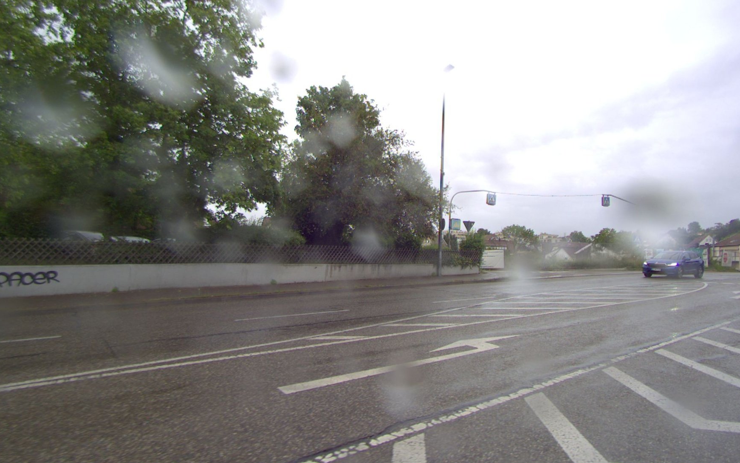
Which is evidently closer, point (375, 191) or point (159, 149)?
point (159, 149)

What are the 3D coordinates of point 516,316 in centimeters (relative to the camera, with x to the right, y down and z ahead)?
(325, 183, 934)

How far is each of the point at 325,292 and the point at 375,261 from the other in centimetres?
580

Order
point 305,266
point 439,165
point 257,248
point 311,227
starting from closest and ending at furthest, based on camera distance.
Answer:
point 257,248 < point 305,266 < point 439,165 < point 311,227

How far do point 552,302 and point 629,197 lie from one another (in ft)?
112

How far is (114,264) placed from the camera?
12697 millimetres

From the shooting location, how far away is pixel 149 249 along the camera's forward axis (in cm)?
1471

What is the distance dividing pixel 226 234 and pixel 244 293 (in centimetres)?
472

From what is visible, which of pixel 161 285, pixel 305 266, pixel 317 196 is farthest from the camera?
pixel 317 196

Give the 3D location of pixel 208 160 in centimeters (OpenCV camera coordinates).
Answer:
(-586, -246, 1508)

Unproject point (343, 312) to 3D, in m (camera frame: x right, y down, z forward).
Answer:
(-0.63, 1.81, 9.67)

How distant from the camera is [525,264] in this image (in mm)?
41677

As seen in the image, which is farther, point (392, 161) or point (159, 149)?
point (392, 161)

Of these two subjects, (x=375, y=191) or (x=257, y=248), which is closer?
(x=257, y=248)

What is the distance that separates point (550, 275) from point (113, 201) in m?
20.5

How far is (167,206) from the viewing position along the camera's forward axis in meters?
16.4

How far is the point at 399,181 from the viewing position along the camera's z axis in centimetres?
1845

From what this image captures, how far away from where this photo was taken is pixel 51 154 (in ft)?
39.7

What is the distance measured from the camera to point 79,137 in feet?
45.1

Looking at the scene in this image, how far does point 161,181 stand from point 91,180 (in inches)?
110

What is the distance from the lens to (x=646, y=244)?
44972mm

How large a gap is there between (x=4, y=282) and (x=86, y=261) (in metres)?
1.93

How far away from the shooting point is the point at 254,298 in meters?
12.0
